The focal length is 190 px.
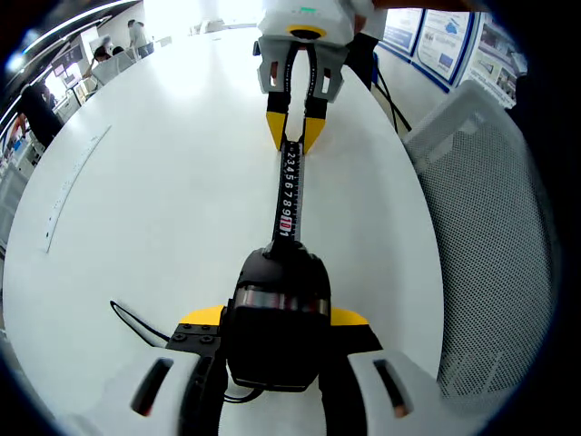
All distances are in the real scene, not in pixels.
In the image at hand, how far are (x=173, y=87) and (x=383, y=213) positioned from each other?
48.1cm

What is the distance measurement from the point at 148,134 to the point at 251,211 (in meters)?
0.228

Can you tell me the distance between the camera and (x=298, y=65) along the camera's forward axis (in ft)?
1.228

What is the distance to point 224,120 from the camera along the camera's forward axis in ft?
0.781

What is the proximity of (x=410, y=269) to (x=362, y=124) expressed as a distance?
224 millimetres

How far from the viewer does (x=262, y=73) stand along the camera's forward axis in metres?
0.147

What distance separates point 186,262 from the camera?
14.9 cm

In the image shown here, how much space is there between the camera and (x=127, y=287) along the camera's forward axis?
13.1 cm

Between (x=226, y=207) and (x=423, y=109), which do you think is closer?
(x=226, y=207)

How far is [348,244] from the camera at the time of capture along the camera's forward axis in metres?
0.167

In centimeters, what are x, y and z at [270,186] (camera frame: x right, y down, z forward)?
(-1.2, -3.4, 18.8)

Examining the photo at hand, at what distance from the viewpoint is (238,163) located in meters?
0.200

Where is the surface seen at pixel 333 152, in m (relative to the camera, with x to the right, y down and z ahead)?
(0.064, -0.085, 0.219)

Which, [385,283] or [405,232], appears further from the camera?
[405,232]

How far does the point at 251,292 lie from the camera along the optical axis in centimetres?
6.7

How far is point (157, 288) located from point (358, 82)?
0.552 metres

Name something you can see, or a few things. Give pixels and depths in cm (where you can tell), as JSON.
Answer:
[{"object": "thin black cord", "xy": [137, 320]}, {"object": "black tape measure", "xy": [279, 294], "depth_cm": 6.7}]

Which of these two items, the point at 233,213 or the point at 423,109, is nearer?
the point at 233,213
